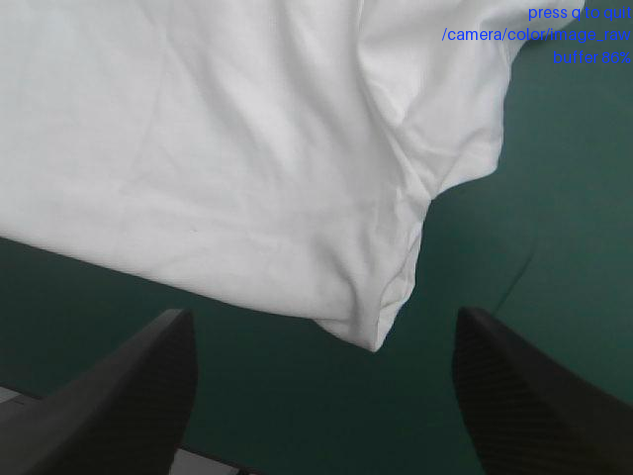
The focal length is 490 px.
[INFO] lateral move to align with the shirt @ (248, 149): Left by 1.4 in
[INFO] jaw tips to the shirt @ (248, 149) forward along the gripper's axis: 5.2 in
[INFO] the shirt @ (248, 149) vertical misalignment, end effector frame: Up by 0.7 in
